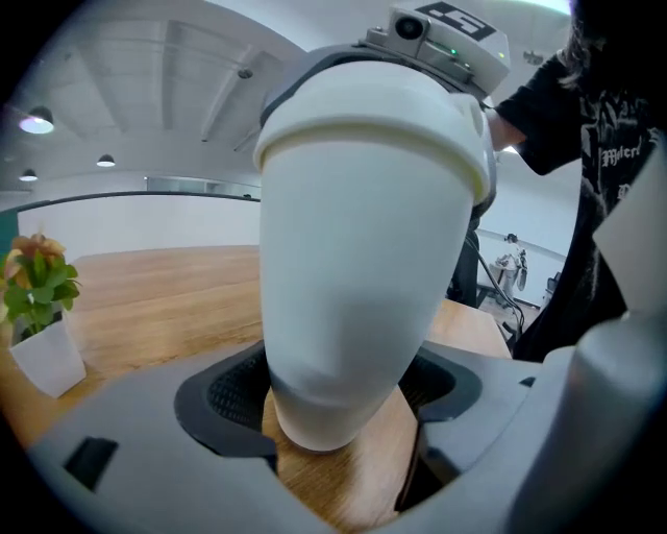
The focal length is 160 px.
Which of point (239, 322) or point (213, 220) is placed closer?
point (239, 322)

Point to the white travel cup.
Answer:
[365, 281]

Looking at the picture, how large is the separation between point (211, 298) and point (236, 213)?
600 mm

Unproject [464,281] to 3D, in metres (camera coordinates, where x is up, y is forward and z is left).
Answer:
(-0.080, 0.662, -0.659)

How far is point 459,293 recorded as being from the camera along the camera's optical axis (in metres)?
0.706

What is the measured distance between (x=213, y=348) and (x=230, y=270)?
29.5 cm

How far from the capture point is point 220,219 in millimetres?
632

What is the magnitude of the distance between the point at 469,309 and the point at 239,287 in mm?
596

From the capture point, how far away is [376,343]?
6.8cm

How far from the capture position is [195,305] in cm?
21.3

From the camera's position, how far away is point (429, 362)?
0.245ft

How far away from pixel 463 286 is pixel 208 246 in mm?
1250

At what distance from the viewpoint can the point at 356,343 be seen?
67mm

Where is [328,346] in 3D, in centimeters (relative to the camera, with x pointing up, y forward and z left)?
(-3.8, 6.8, 0.2)

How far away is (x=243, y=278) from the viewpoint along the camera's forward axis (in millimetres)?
353

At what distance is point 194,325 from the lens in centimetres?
17.0
